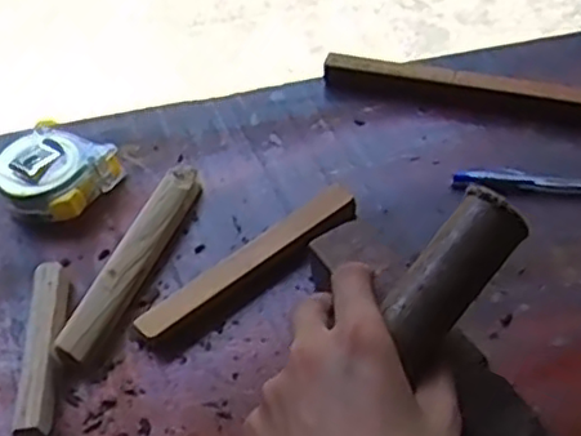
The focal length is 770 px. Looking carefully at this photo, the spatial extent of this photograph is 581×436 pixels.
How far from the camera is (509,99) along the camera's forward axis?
55.7 centimetres

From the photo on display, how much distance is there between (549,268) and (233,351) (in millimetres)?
197

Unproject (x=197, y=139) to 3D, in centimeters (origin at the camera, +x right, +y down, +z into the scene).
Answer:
(-6.7, -5.6, 56.6)

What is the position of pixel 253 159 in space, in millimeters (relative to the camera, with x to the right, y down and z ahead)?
(-26, -41, 546)

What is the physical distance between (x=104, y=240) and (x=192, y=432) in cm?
15.2

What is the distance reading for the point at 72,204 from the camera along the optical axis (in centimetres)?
50.8

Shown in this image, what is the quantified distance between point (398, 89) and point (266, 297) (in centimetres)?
20.5

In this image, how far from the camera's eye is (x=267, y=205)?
514mm

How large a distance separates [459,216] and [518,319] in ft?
0.381

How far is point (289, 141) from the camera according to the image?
21.81 inches

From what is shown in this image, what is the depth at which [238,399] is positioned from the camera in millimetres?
421

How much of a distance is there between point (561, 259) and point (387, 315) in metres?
0.172

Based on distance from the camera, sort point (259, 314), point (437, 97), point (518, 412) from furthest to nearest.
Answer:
point (437, 97) > point (259, 314) > point (518, 412)

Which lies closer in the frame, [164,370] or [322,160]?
[164,370]

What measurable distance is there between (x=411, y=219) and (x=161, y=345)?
17.8 centimetres

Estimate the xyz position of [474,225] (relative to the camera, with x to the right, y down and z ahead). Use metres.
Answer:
(0.085, 0.003, 0.351)

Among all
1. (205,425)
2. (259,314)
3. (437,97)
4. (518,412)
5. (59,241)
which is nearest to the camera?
(518,412)

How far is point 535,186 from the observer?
51.0 cm

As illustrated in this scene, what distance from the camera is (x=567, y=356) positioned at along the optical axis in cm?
42.9

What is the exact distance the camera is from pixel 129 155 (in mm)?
560

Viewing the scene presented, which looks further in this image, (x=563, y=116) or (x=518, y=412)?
(x=563, y=116)

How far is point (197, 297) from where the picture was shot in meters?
0.455
